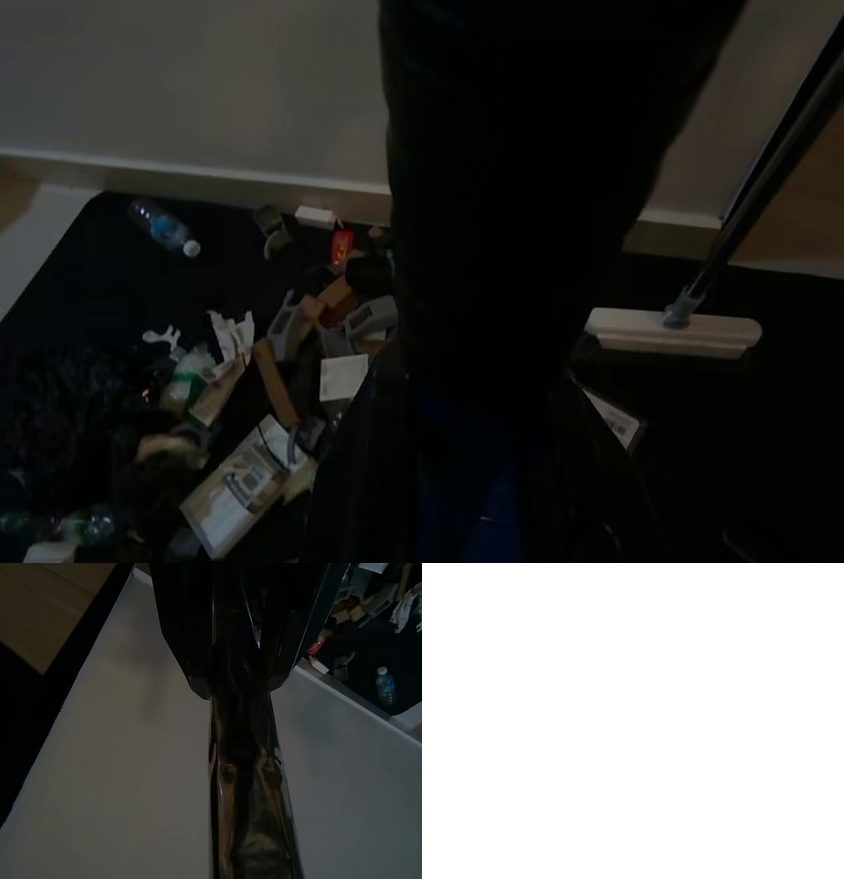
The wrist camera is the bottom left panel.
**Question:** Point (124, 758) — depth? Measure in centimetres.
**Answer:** Somewhere near 32.9 centimetres.

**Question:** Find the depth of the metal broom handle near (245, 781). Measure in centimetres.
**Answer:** The depth is 6.5 centimetres.

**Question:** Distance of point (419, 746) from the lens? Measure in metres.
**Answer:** 0.996 metres or so.

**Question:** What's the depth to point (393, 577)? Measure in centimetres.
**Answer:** The depth is 63.2 centimetres.

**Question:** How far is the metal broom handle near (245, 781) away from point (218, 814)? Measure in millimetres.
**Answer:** The distance is about 11 millimetres.

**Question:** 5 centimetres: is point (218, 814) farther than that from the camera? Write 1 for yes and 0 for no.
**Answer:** 1

